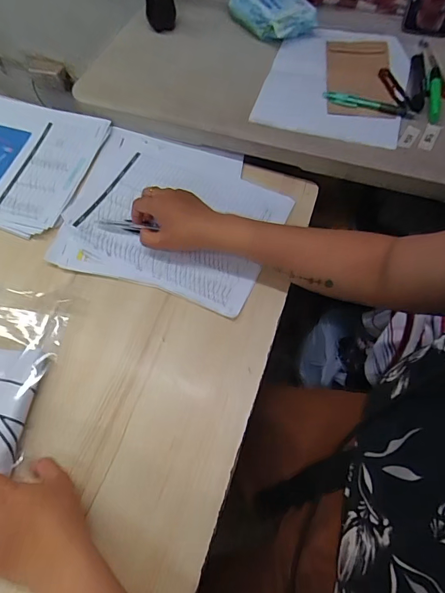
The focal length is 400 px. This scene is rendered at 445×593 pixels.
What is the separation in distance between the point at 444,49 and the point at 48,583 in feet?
2.943

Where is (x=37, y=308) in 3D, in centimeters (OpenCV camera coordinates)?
(-23.2, 1.5, 49.7)

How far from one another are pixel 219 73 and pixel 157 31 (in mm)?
132

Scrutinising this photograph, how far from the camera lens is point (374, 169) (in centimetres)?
56.0

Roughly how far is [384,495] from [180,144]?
547mm

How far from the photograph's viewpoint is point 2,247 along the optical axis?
54.1 cm

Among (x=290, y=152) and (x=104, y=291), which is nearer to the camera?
(x=104, y=291)

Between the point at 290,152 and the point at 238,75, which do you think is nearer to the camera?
the point at 290,152

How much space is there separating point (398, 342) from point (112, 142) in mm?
595

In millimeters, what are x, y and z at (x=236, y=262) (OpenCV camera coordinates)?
(19, -46, 536)

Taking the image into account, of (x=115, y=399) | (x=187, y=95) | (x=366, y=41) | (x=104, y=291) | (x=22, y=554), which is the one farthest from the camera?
(x=187, y=95)

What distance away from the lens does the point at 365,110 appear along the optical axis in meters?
0.605

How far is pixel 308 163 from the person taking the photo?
1.893ft

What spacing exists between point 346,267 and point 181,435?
10.50 inches

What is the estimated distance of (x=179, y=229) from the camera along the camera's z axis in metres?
0.491

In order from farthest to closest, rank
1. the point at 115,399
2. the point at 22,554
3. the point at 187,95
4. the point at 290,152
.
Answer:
1. the point at 187,95
2. the point at 290,152
3. the point at 115,399
4. the point at 22,554

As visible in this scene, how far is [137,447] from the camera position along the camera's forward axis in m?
0.431

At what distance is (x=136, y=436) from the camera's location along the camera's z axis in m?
0.436

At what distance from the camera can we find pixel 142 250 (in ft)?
1.767

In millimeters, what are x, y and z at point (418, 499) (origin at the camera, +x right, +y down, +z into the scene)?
(126, 130, 254)

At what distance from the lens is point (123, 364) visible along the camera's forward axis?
474 mm

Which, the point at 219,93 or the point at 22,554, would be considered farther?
the point at 219,93

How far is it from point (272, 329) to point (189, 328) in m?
0.104
